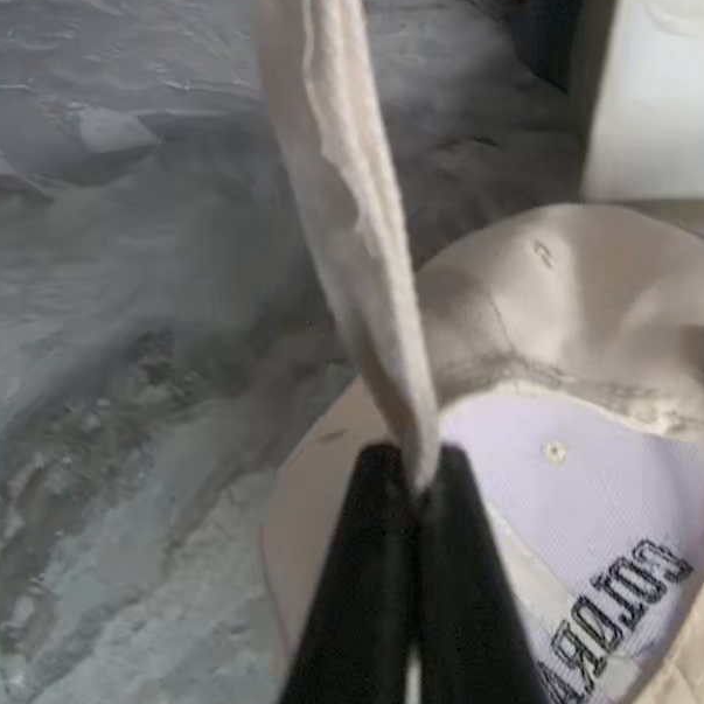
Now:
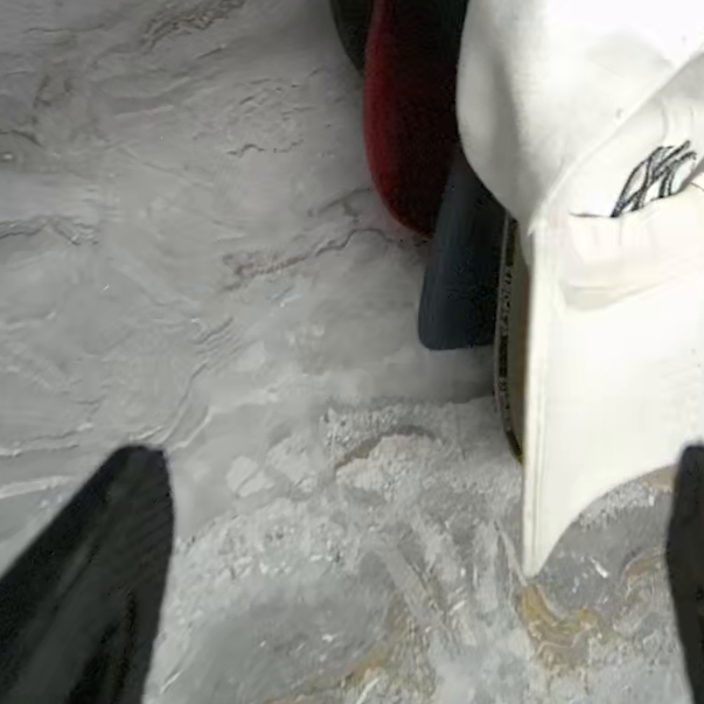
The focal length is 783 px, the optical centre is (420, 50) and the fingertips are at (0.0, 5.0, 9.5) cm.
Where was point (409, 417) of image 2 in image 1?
[485, 132]
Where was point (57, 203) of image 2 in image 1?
out of view
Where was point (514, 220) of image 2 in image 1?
out of view
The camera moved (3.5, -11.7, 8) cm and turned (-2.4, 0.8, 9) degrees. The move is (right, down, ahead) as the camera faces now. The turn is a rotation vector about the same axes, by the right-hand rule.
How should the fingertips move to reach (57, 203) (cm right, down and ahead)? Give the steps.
Same point in image 1: out of view, so can't triangulate
Estimated depth ≈ 32.0 cm
Right of the camera ≈ -14.8 cm
Down from the camera ≈ 5.9 cm
Offset = (right, down, depth) - fingertips = (-14.8, 5.9, 32.0) - (0.0, 5.0, 9.5) = (-14.8, 0.9, 22.5) cm
Between the fingers? no
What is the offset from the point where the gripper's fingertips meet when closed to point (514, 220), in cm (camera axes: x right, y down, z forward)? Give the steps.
Same point in image 1: out of view, so can't triangulate
Estimated depth ≈ 23.7 cm
Right of the camera ≈ 2.8 cm
Down from the camera ≈ 4.8 cm
Offset = (right, down, depth) - fingertips = (2.8, 4.8, 23.7) - (0.0, 5.0, 9.5) = (2.8, -0.2, 14.2) cm
Between the fingers? no
